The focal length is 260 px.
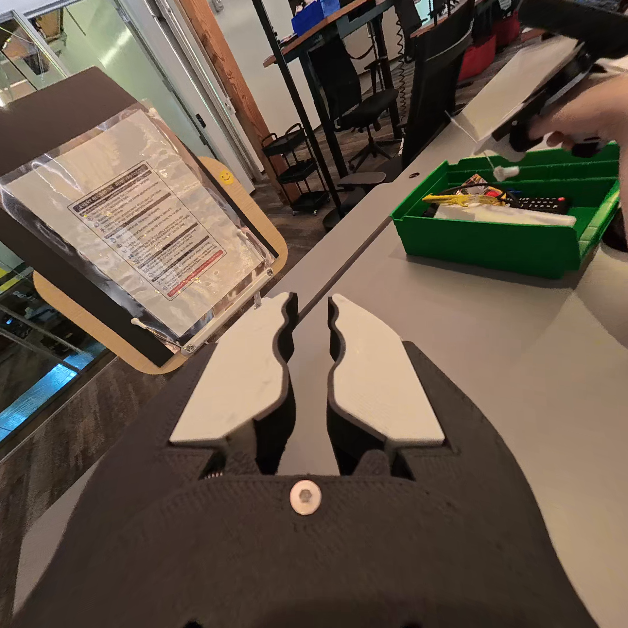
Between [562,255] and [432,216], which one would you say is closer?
[562,255]

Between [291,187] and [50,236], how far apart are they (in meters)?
2.869

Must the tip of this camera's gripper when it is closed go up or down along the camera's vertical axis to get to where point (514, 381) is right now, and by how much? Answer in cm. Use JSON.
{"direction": "down", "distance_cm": 9.4}

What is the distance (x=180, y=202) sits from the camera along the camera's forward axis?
43.0 centimetres

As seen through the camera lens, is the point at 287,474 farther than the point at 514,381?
Yes

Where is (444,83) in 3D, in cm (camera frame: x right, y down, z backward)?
(50.7, -89.8, -102.7)

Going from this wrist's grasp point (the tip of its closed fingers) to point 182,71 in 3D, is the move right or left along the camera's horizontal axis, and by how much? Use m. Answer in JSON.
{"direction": "left", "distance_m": 1.599}

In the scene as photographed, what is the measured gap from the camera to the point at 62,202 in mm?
357

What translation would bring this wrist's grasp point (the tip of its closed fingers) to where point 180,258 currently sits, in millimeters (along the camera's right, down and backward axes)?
(-220, -83, -291)

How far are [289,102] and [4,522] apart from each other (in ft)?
20.073

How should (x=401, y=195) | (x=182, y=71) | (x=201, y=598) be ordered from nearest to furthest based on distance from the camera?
1. (x=201, y=598)
2. (x=401, y=195)
3. (x=182, y=71)

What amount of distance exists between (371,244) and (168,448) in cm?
66.0

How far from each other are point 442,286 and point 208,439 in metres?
0.500

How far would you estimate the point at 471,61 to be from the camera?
334.5cm

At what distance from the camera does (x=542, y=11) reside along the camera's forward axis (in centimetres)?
27.3

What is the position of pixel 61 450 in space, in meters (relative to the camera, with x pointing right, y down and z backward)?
(-1.788, 0.970, -1.867)

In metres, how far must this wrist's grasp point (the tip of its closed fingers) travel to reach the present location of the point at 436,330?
0.349

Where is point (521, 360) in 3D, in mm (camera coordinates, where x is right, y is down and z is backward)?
(272, 61, -346)

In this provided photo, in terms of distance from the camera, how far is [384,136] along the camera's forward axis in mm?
3307

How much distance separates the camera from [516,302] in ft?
1.322

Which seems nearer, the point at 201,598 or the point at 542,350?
the point at 201,598

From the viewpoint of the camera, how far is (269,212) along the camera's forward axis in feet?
10.939

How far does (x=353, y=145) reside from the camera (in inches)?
146.11

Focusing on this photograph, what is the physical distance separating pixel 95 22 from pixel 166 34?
2.519 ft

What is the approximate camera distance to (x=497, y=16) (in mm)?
3364

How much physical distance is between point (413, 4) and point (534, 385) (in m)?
5.310

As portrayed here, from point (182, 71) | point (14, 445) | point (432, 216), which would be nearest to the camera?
point (432, 216)
